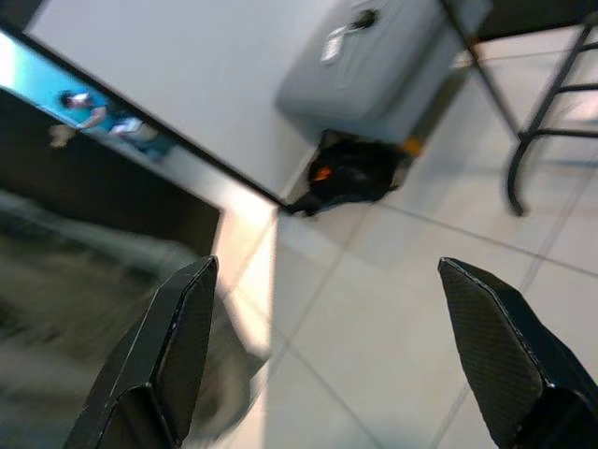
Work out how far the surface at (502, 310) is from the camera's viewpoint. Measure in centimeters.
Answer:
The depth is 8.0 centimeters.
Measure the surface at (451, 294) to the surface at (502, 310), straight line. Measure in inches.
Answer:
Looks like 1.0 inches.
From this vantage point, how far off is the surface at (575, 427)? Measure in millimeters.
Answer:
68 millimeters, roughly.
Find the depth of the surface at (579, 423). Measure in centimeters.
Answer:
The surface at (579, 423) sits about 6.8 centimeters away.
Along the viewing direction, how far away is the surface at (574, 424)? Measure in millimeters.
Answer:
The depth is 68 millimeters.
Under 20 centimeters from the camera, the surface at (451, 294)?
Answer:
Yes
